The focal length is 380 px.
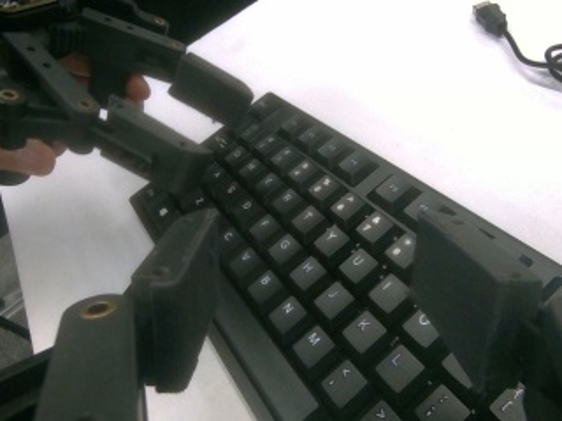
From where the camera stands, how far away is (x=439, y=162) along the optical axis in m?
0.220

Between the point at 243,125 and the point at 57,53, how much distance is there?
11.7 centimetres

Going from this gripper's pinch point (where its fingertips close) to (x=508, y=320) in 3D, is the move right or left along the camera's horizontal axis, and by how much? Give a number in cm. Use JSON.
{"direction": "right", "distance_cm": 3.3}

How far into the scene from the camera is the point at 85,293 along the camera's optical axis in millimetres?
241

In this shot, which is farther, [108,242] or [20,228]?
[20,228]

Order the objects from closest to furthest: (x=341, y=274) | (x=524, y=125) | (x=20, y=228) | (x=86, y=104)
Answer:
(x=86, y=104), (x=341, y=274), (x=524, y=125), (x=20, y=228)

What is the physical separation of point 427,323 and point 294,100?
205 mm

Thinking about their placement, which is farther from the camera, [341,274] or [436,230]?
[341,274]

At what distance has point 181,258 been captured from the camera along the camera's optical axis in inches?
2.89

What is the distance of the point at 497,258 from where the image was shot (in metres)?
0.075

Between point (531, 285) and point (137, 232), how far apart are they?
23.9cm

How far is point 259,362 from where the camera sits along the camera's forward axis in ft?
0.531

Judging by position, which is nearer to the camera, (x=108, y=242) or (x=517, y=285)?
(x=517, y=285)

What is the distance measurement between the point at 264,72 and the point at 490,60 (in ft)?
0.583

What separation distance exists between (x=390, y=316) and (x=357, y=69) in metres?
0.212

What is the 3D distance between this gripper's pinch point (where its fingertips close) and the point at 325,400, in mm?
74

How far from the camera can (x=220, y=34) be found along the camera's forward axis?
413 mm

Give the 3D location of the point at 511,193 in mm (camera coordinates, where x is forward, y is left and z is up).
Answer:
(193, -118, 9)

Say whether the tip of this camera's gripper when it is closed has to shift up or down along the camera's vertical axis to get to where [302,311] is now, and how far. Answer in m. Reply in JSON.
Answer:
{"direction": "down", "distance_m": 0.038}

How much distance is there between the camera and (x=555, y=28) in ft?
0.845

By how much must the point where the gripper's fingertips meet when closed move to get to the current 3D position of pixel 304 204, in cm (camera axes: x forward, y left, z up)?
(9.1, -0.3, 1.0)

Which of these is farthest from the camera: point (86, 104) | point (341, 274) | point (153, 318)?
point (341, 274)

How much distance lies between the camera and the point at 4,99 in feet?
0.415

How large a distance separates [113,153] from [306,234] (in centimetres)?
9.5

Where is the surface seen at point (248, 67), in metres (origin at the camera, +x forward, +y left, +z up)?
(0.351, 0.030, 0.132)

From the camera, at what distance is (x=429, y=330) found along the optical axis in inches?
5.70

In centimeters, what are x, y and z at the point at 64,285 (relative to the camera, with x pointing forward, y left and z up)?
(25.2, 14.3, -4.9)
